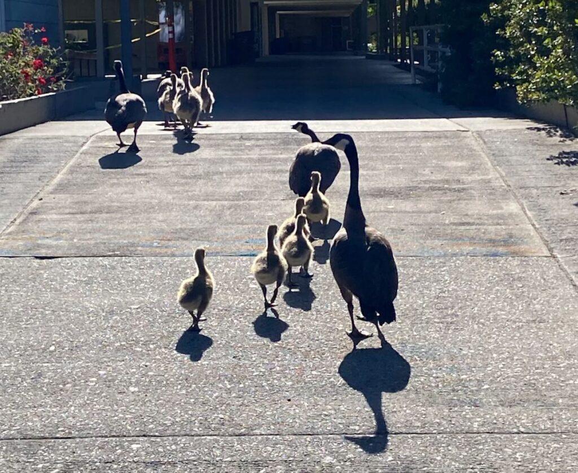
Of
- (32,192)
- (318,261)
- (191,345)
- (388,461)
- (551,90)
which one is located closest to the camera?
(388,461)

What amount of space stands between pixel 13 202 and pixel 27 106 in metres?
5.99

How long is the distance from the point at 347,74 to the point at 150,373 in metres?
30.7

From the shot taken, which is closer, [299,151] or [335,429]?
[335,429]

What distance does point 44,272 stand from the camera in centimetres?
954

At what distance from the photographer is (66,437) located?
5.96 m

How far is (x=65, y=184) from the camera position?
1337cm

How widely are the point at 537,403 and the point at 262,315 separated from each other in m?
2.62

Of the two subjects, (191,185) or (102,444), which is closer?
(102,444)

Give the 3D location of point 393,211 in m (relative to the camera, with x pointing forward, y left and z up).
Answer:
(11.81, -1.22, 0.29)

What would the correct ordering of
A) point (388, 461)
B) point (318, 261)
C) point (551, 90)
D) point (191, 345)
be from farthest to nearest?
point (551, 90) → point (318, 261) → point (191, 345) → point (388, 461)

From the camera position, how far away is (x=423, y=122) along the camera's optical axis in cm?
1777

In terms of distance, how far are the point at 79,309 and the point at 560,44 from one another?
9.25 meters

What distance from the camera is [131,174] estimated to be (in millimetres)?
13859

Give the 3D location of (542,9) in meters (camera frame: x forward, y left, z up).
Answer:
(16.91, -4.22, 3.78)

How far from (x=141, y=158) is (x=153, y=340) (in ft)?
25.0

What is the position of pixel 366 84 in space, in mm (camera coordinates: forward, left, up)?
(29625, -2245, 4416)

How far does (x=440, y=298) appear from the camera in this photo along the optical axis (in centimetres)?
861

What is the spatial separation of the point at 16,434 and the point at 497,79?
627 inches

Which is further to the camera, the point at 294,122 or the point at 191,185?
the point at 294,122

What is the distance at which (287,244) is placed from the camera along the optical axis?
29.1 ft

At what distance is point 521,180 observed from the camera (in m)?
12.9

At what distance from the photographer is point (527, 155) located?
14.2 meters
